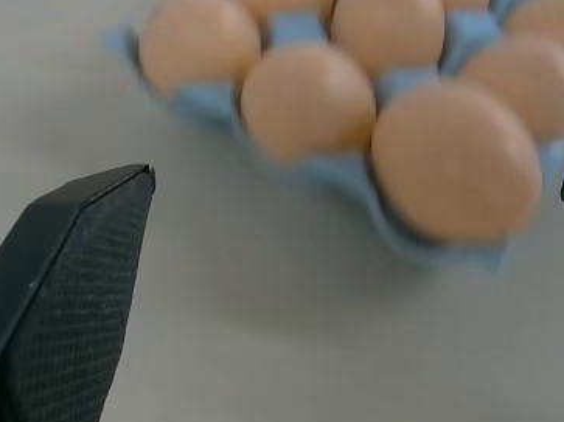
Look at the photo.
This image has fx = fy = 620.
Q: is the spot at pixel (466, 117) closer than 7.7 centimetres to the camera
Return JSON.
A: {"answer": false}
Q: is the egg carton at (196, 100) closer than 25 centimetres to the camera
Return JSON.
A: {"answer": true}
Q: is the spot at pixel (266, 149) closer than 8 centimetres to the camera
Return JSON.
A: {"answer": false}
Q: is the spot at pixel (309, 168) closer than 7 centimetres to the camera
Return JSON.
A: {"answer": false}
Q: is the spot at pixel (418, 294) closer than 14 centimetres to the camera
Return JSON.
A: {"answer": false}
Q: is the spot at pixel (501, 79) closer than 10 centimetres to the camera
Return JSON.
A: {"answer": false}
